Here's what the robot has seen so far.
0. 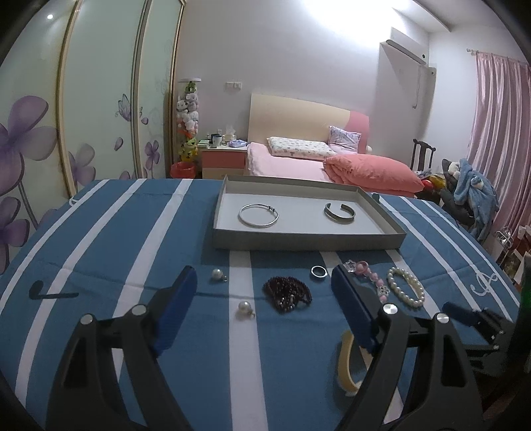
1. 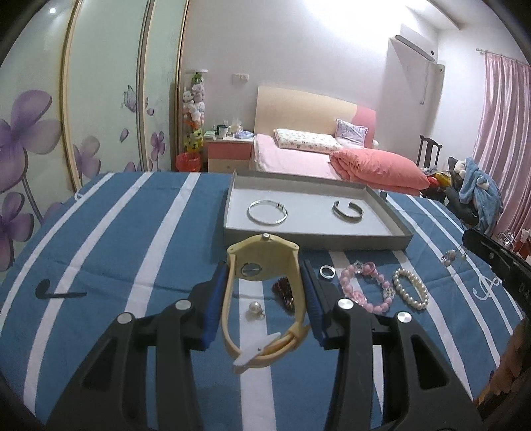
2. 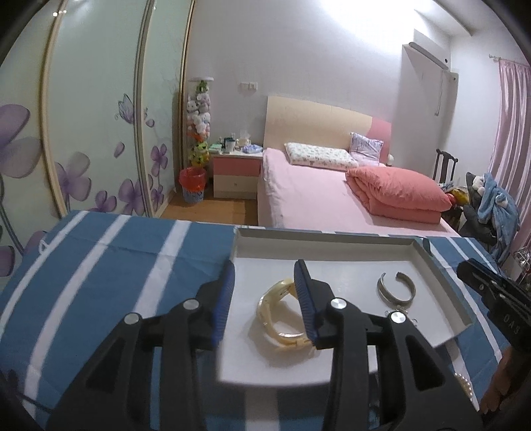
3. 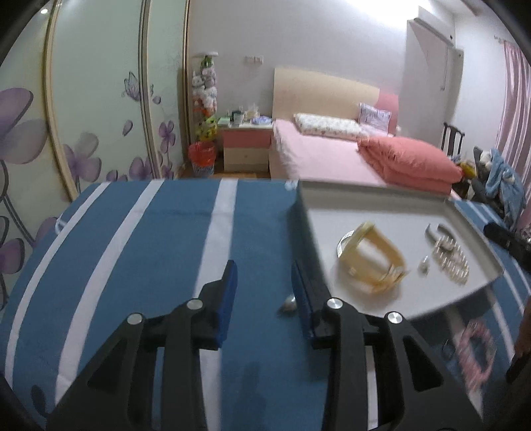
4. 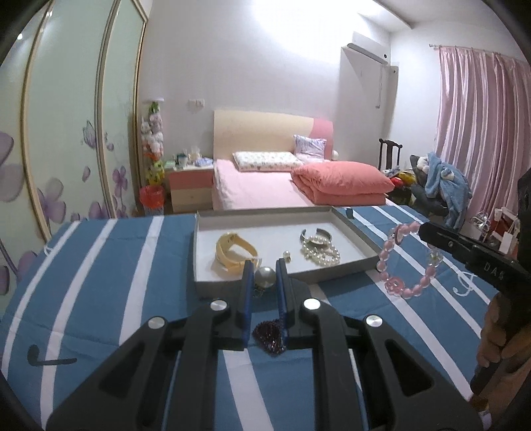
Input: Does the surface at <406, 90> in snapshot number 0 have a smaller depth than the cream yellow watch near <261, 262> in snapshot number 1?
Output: No.
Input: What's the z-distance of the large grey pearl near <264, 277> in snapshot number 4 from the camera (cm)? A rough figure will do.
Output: Approx. 11 centimeters.
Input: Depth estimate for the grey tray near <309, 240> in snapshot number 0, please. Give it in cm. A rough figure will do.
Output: Approx. 28 centimeters.
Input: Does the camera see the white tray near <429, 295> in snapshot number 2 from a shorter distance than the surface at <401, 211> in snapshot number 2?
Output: Yes.
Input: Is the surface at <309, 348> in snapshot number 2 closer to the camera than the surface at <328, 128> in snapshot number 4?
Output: Yes.
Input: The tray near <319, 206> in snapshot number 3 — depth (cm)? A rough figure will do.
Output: Approx. 28 centimeters.
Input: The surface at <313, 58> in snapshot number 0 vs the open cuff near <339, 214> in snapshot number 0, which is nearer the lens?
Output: The open cuff near <339, 214> in snapshot number 0.
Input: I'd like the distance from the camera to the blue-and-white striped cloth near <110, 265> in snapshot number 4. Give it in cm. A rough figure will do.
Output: Approx. 28 centimeters.
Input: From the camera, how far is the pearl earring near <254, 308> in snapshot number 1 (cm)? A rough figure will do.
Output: Approx. 20 centimeters.
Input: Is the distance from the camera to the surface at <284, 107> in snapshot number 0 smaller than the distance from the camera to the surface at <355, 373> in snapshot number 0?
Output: No.
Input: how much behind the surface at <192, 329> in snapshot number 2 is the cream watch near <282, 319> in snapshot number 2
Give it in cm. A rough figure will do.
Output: Approx. 14 centimeters.
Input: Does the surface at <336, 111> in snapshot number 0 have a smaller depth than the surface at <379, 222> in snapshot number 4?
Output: No.
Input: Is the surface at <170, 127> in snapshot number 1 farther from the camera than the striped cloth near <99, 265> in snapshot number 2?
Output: Yes.
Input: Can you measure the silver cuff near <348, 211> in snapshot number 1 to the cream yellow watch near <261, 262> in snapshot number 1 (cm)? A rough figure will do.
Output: Approx. 32 centimeters.
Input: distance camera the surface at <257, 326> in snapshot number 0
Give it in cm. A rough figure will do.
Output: Approx. 18 centimeters.
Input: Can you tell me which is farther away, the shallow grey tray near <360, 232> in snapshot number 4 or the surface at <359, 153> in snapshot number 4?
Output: The surface at <359, 153> in snapshot number 4.
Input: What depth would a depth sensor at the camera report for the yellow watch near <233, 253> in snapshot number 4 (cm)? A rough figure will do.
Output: Approx. 35 centimeters.
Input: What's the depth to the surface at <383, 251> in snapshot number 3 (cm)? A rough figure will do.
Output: Approx. 20 centimeters.
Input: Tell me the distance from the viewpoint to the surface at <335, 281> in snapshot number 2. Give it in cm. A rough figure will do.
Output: Approx. 26 centimeters.
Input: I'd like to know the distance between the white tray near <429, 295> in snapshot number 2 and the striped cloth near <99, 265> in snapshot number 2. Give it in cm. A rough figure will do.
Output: Approx. 51 centimeters.
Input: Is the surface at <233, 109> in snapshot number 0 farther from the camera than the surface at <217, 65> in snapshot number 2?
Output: Yes.
